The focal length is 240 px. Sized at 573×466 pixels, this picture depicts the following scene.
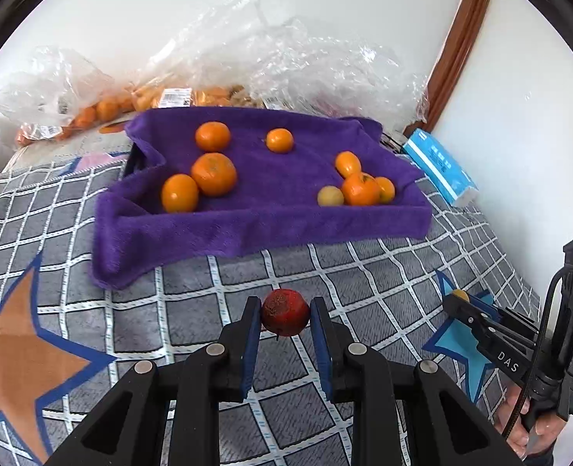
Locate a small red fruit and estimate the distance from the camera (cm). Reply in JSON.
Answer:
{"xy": [284, 312], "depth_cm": 10.9}

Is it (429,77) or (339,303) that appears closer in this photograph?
(339,303)

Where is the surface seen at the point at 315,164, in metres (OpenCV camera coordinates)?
(0.036, -0.087, 0.292)

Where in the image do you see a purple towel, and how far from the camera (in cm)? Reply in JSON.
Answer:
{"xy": [249, 222], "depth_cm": 16.7}

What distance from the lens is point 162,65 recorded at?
0.274 m

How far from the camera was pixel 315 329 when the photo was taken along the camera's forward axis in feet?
0.322

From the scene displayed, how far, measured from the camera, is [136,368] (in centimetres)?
5.9

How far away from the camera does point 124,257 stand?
0.136 meters

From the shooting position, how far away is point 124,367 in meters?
0.102

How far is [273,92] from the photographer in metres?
0.331

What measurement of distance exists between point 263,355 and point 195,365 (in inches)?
3.26

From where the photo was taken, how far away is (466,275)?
23.9 cm

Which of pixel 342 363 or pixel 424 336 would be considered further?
pixel 424 336

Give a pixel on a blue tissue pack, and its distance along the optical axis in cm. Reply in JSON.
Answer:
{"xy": [440, 171], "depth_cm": 35.6}

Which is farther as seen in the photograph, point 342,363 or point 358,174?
point 358,174

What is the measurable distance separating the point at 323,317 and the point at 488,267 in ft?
1.141

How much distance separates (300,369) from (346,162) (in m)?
0.238

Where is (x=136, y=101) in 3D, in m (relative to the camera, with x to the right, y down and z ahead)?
(-0.245, -0.220, 0.293)

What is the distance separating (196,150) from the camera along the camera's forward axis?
0.254 metres

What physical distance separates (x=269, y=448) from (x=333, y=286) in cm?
13.1
